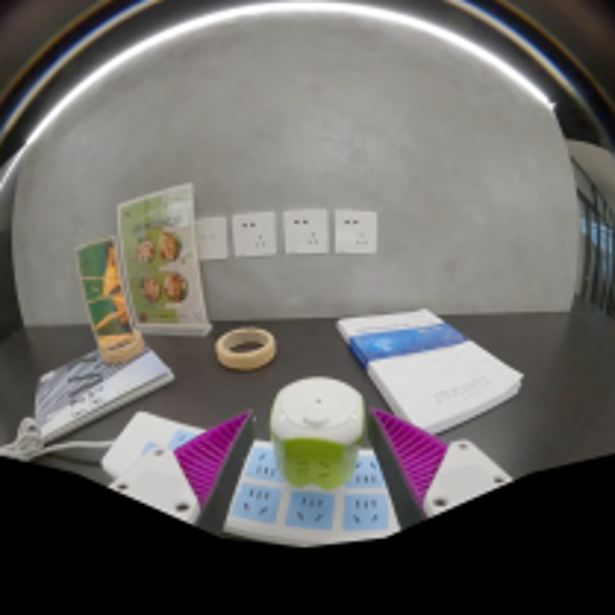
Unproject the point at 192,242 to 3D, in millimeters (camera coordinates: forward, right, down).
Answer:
(447, -218, -125)

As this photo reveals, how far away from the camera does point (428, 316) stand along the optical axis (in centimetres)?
50.6

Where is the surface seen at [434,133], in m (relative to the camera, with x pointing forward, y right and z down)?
(0.423, 0.285, -0.392)

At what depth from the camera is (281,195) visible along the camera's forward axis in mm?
476

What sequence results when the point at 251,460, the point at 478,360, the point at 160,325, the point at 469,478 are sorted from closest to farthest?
the point at 469,478, the point at 251,460, the point at 478,360, the point at 160,325

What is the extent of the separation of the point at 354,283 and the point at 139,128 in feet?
2.150

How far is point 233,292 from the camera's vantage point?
0.542 metres

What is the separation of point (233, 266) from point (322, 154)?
29.5 cm

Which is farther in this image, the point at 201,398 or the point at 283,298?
the point at 283,298

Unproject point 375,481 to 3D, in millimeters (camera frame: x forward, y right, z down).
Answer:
(170, 56, 141)

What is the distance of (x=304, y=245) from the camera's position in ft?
1.665

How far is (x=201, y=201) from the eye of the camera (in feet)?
1.551

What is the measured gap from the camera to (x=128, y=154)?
418 millimetres

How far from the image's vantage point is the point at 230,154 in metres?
0.442

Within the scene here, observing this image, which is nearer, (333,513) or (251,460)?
(333,513)

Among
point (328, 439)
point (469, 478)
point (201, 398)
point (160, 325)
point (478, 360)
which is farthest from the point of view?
point (160, 325)

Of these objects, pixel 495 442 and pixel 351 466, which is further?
pixel 495 442

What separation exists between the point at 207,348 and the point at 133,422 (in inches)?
9.58

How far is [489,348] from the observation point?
405 millimetres

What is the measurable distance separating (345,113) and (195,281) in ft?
1.527

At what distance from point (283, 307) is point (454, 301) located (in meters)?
0.410

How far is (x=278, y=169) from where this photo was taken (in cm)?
45.7

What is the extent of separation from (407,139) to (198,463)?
60.9 cm
